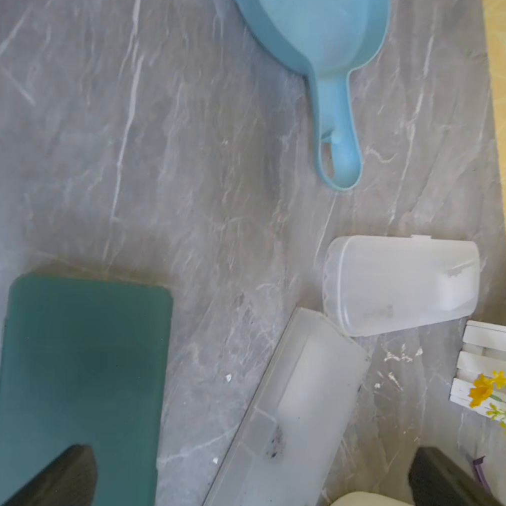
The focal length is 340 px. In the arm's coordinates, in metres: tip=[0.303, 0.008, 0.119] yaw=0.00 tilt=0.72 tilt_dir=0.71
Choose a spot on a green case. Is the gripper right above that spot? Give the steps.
Green case: pixel (86, 331)
Where the gripper would land: (151, 381)
Error right in the image: about -0.029 m
Error up in the image: about 0.027 m
Image right, in the arm's axes = (cos(yaw), sin(yaw)) = (cos(0.00), sin(0.00)) = (1.000, 0.000)
Image up, in the arm's axes = (-sin(yaw), cos(yaw)) = (0.000, 1.000)
Move = error right * image right + error up * image up = -0.029 * (1.000, 0.000) + 0.027 * (0.000, 1.000) = (-0.029, 0.027) m
Goal = tip + move = (0.303, 0.008) + (-0.029, 0.027) = (0.274, 0.035) m
Length of the move = sqrt((-0.029)^2 + 0.027^2) = 0.040 m
Lined up (within 0.02 m)? 0.040 >= 0.02, so no
